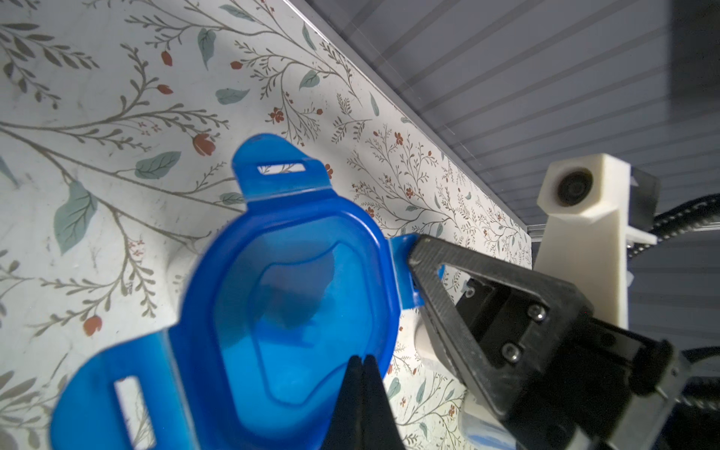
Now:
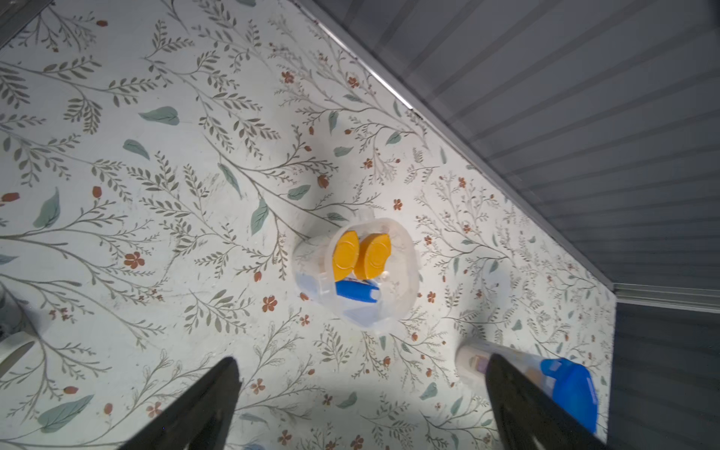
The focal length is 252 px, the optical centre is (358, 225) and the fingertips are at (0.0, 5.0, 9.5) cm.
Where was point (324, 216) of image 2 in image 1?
[215, 200]
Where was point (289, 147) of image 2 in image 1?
[123, 86]
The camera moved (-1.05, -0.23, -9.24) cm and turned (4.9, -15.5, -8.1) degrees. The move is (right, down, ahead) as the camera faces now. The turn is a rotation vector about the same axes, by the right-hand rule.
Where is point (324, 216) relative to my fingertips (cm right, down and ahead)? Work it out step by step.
Match in image 1: (215, 200)
Lens distortion: small
Corrected for the turn = (215, 200) rotated by (-4.9, 15.5, 8.1) degrees = (298, 210)
Shift in x = 298 − 324 = -26 px
Pixels from centre = 298 − 358 = -60 px
Depth = (focal length × move right − pixels from centre × move ahead) / shift = (252 × (-1.05) − (-60) × (-9.24)) / (-26) = (-264.6 − 554.4) / (-26) = -819 / (-26) = 31.5 cm
Right of the camera = (x − centre x) × depth / focal length = (324 − 358) × 31.5 / 252 = -4.2 cm
Down from the camera = (y − centre y) × depth / focal length = (216 − 225) × 31.5 / 252 = -1.1 cm
Offset = (right, down, depth) − fingertips = (-4.2, -1.1, 31.5) − (0.0, 5.0, 9.5) = (-4.2, -6.1, 22.0) cm
If I closed now, would that point be between the fingertips? no
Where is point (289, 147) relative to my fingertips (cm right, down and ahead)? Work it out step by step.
Match in image 1: (123, 86)
Lens distortion: small
Corrected for the turn = (123, 86) rotated by (-4.9, 15.5, 8.1) degrees = (248, 112)
Shift in x = 248 − 289 = -41 px
Pixels from centre = 248 − 358 = -110 px
Depth = (focal length × move right − pixels from centre × move ahead) / shift = (252 × (-1.05) − (-110) × (-9.24)) / (-41) = (-264.6 − 1016.4) / (-41) = -1281 / (-41) = 31.2 cm
Right of the camera ≈ -8.6 cm
Down from the camera ≈ -9.0 cm
Offset = (right, down, depth) − fingertips = (-8.6, -9.0, 31.2) − (0.0, 5.0, 9.5) = (-8.6, -14.0, 21.7) cm
If I closed now, would that point be between the fingertips? no
